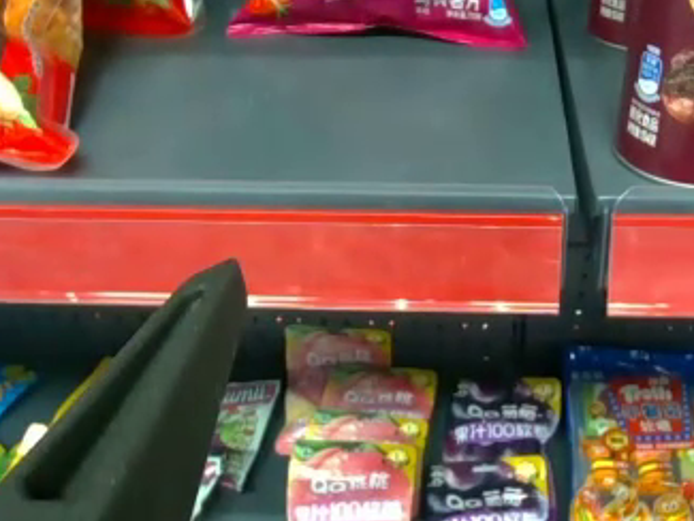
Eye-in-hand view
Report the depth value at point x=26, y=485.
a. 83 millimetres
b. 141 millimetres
a. 83 millimetres
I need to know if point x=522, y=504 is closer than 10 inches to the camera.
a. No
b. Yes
a. No
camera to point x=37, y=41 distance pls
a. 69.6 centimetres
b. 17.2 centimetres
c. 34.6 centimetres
c. 34.6 centimetres
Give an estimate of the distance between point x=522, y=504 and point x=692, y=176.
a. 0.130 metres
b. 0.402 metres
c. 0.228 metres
b. 0.402 metres
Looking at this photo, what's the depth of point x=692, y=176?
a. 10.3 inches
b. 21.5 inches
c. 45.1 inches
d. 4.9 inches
a. 10.3 inches
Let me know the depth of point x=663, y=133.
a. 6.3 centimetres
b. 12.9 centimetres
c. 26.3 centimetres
c. 26.3 centimetres
